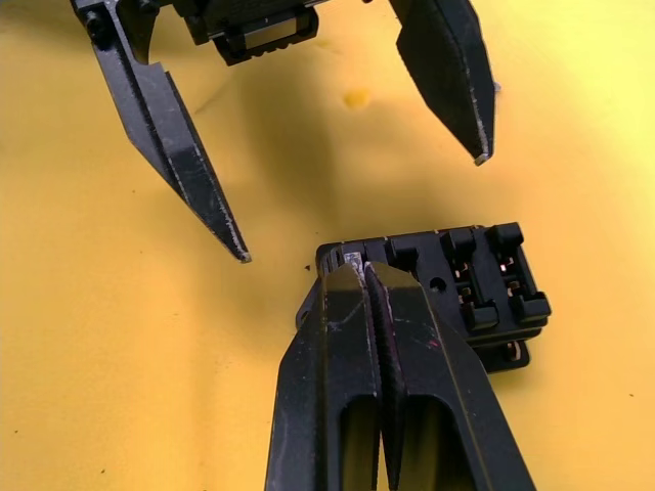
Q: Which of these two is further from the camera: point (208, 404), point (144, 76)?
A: point (208, 404)
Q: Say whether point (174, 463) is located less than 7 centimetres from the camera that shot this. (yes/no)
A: no
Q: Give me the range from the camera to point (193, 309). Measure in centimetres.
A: 13.5
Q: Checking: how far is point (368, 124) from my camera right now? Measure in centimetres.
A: 16.9
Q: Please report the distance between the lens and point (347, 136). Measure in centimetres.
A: 16.7
